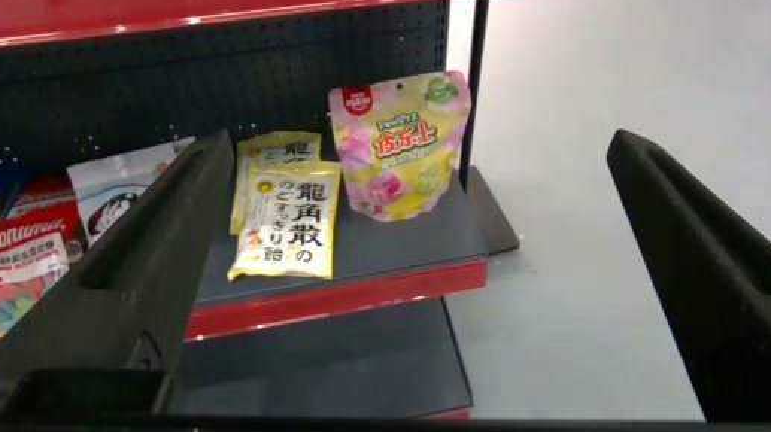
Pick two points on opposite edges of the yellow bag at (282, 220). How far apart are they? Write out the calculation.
True span ≈ 11.7 cm
Edges: (247, 218), (333, 225)
Span in pixels = √((333 − 247)² + (225 − 218)²) = 86 px
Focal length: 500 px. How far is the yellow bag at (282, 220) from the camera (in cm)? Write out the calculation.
Distance = focal length × true span / span in pixels = 500 × 11.7 / 86 = 68.0 cm
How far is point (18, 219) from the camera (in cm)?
65.6
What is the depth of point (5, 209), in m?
0.705
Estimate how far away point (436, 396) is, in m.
0.943
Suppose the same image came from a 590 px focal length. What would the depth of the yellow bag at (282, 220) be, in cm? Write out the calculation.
Distance = focal length × true span / span in pixels = 590 × 11.7 / 86 = 80.3 cm
